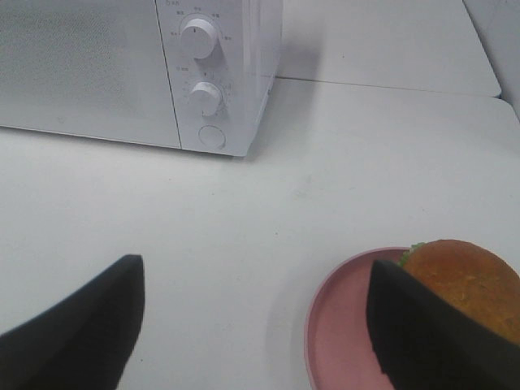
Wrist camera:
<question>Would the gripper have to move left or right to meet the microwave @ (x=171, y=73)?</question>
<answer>Going by the photo, left.</answer>
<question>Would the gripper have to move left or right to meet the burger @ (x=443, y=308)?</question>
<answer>Going by the photo, right.</answer>
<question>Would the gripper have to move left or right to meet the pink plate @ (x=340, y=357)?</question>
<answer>Going by the photo, right.</answer>
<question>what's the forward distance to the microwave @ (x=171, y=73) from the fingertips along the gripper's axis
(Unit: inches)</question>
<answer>The microwave @ (x=171, y=73) is 15.5 in ahead.</answer>
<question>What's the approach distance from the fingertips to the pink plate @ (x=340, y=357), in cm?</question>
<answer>17.9 cm ahead.</answer>
